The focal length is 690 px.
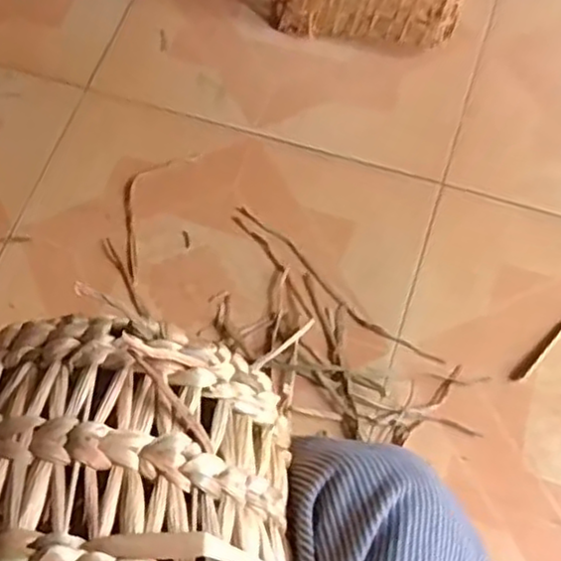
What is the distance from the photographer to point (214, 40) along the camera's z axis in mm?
1222

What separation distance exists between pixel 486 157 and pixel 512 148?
4.8 cm

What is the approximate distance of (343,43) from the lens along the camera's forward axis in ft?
4.115

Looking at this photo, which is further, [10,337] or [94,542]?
[10,337]

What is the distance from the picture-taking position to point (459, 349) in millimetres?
1027

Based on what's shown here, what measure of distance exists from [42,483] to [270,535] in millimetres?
133

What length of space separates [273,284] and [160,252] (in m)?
0.175

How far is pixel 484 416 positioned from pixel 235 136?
0.557 metres

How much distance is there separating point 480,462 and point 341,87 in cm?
61.3

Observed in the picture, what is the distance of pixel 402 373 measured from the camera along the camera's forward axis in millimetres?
993

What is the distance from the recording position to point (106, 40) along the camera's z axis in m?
1.216

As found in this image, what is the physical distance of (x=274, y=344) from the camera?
985mm

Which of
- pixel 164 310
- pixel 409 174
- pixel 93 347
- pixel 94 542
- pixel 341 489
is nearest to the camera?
pixel 94 542

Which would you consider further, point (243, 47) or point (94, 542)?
point (243, 47)

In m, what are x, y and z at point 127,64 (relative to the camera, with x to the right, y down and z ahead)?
(-0.265, -0.357, 1.189)

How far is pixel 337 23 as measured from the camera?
1.240 meters

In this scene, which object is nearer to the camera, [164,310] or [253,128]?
[164,310]

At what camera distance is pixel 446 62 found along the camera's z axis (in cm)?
123.6

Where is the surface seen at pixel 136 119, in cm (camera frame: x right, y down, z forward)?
(-24.0, -25.5, 113.8)

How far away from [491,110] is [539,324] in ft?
1.171

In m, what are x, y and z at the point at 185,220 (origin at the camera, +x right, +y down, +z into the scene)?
(-0.151, -0.087, 1.066)

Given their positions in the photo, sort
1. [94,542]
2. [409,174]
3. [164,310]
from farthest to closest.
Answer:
[409,174] > [164,310] > [94,542]

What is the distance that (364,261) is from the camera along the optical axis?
1.069 meters
